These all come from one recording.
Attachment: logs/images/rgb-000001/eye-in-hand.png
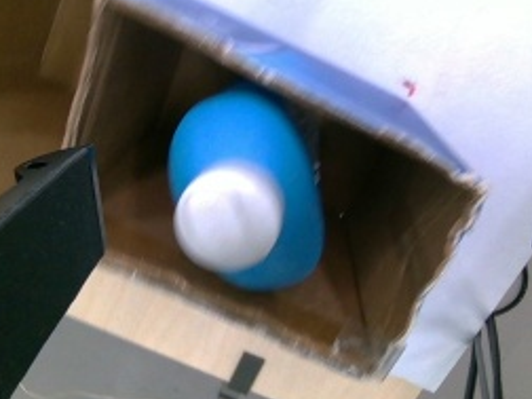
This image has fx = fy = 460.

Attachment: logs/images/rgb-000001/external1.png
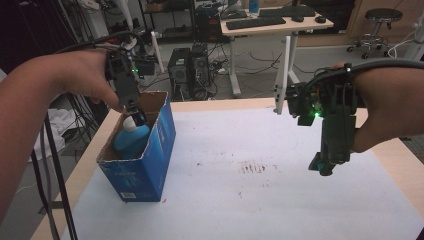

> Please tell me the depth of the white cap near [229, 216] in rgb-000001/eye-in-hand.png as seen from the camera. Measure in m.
0.132 m
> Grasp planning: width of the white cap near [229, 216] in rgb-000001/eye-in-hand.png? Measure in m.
0.031 m
